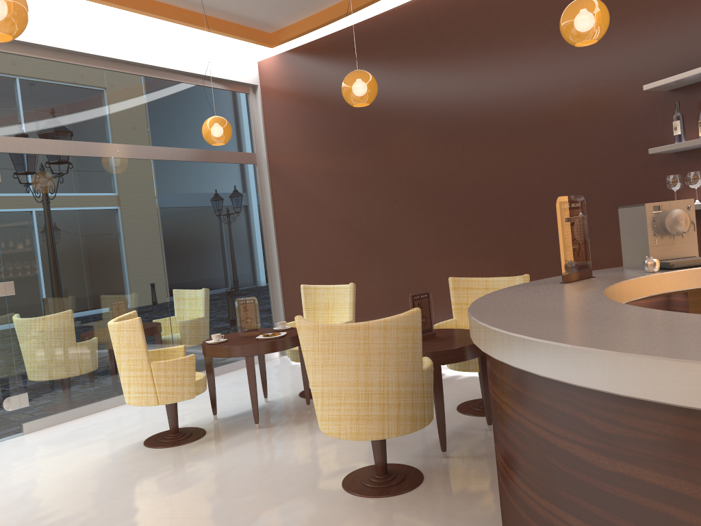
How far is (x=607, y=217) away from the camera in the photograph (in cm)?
492

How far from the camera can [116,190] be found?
6209mm

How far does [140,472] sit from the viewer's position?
410 cm

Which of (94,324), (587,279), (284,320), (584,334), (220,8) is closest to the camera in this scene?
(584,334)

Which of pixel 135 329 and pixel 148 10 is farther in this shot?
pixel 148 10

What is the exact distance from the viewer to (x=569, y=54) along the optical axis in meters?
5.05

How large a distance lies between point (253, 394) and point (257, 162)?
380cm

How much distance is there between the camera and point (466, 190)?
601 centimetres

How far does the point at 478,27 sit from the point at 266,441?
4.17 m

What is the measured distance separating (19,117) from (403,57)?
12.3ft

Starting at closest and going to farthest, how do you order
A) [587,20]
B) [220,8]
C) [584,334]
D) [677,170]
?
[584,334] < [587,20] < [677,170] < [220,8]

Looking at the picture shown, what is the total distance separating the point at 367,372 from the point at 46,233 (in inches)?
154

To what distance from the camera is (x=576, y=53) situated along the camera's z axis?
4.99 meters

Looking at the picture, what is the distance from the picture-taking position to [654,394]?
129 centimetres

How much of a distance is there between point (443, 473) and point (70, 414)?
3.83 meters

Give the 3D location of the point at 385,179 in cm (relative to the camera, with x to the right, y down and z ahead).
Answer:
(38, -92, 670)

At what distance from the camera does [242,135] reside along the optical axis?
300 inches

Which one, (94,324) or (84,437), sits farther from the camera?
(94,324)

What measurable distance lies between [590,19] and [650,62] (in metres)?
1.05

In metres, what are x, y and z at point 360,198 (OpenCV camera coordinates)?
(0.11, -0.73, 6.95)

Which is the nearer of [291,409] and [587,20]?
[587,20]

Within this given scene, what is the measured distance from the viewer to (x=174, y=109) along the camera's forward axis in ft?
22.4

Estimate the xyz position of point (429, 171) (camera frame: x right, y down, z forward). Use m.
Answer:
(0.82, -0.95, 6.30)
